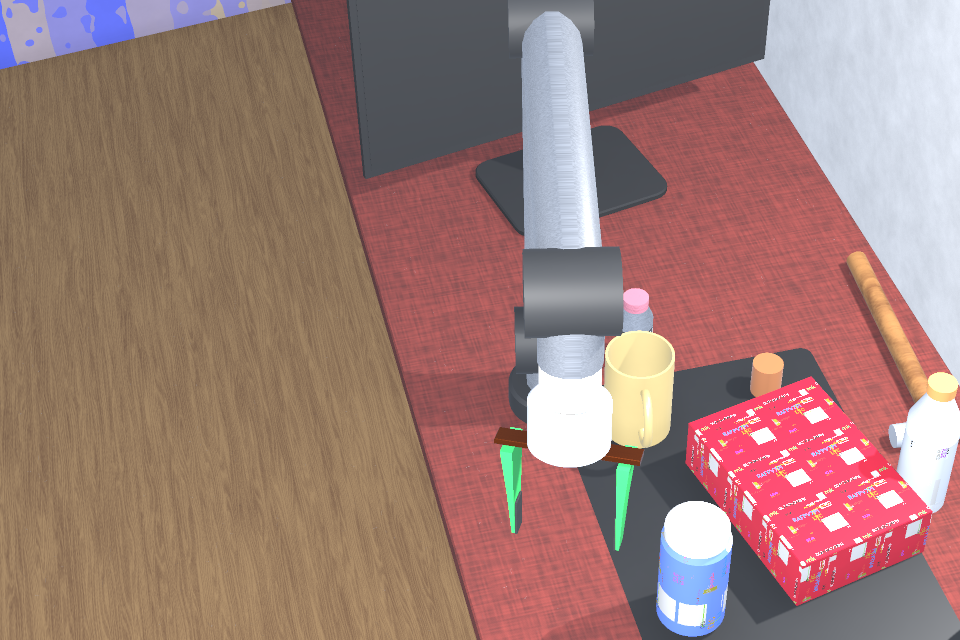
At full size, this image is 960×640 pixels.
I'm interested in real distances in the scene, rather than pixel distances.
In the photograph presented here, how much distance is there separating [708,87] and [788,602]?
0.917 m

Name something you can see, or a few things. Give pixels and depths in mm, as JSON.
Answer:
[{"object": "hammer", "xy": [889, 335], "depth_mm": 2005}, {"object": "cylinder", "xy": [766, 374], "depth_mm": 1935}]

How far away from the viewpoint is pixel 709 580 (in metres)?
1.655

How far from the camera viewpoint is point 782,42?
3.005m

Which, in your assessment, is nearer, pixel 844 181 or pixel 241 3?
pixel 844 181

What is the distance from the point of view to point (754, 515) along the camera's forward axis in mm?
1768

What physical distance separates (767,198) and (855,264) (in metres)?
0.184

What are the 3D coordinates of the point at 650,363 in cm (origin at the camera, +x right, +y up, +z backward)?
(19.3, -4.9, -192.0)

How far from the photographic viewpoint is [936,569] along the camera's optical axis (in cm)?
177.5

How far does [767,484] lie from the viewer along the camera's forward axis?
178.0cm

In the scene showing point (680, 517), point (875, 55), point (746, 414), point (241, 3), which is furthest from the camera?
point (241, 3)

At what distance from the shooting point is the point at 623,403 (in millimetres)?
1871

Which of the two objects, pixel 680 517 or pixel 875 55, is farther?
pixel 875 55

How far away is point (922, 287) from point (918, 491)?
2.809 ft

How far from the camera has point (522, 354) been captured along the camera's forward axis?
187.2 cm

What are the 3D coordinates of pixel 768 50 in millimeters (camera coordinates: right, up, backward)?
(523, 489, -3082)

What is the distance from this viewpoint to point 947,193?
2.457m

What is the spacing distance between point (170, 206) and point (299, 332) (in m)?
0.487
